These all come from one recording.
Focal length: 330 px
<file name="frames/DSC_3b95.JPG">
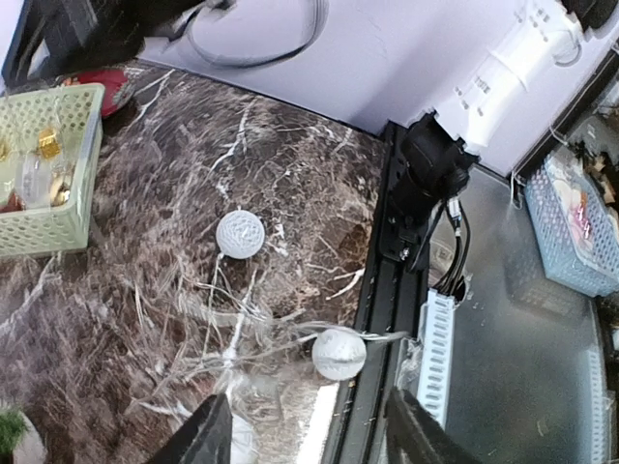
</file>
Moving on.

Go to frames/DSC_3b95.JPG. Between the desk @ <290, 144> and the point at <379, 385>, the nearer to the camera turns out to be the point at <379, 385>.
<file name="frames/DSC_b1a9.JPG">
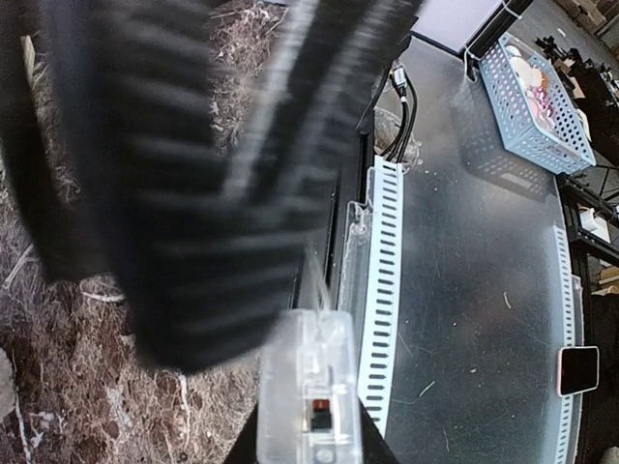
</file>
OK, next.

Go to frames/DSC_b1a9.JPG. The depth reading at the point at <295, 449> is 4.8 centimetres.
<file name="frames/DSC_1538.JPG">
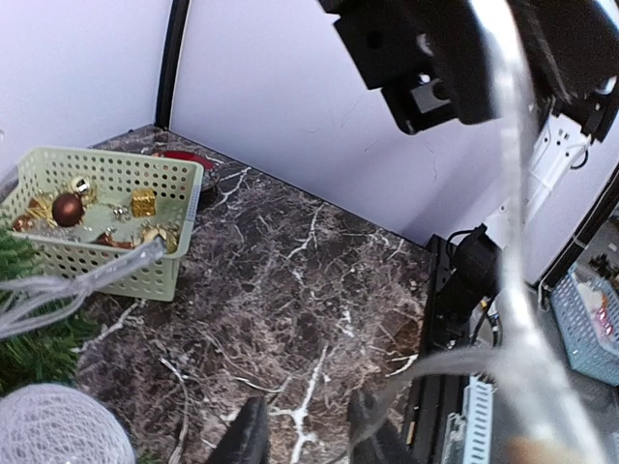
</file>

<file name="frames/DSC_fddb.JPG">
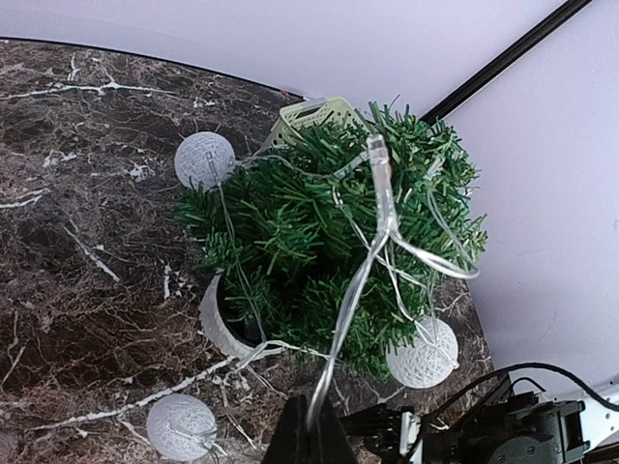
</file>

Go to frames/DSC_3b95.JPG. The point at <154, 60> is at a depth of 60.0 centimetres.
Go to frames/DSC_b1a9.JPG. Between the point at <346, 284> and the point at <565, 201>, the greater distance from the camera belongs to the point at <565, 201>.
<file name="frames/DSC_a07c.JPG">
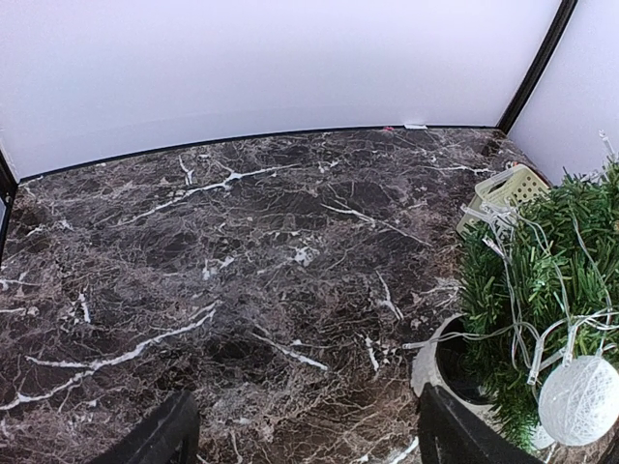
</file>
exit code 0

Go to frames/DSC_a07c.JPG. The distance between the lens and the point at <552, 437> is 11.5 centimetres.
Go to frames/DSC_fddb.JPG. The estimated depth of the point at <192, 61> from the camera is 53.9 centimetres.
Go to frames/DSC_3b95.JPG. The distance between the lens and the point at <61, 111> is 34.6 centimetres.
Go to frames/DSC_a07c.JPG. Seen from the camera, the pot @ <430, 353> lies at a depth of 28.5 centimetres.
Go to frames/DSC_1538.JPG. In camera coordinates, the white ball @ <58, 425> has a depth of 6.5 centimetres.
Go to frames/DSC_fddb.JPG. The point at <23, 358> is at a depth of 21.2 centimetres.
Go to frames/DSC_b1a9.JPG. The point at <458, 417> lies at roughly 30.6 centimetres from the camera.
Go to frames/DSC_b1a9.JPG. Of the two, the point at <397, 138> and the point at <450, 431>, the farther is the point at <397, 138>.
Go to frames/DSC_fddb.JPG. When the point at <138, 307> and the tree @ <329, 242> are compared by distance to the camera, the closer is the tree @ <329, 242>.
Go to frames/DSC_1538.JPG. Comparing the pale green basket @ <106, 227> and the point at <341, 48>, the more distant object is the point at <341, 48>.
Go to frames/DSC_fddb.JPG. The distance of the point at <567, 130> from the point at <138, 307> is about 90.4 centimetres.
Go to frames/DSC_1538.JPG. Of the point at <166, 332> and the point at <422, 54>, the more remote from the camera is the point at <166, 332>.
